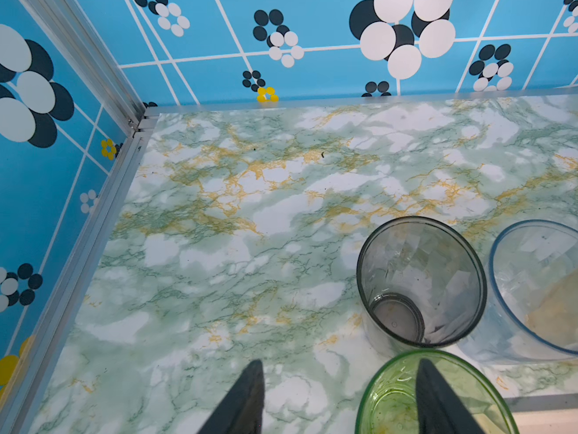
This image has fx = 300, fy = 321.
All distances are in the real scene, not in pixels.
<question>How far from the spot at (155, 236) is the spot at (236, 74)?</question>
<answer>278 millimeters</answer>
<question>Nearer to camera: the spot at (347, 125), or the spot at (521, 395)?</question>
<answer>the spot at (521, 395)</answer>
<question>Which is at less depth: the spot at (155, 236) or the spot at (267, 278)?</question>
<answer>the spot at (267, 278)</answer>
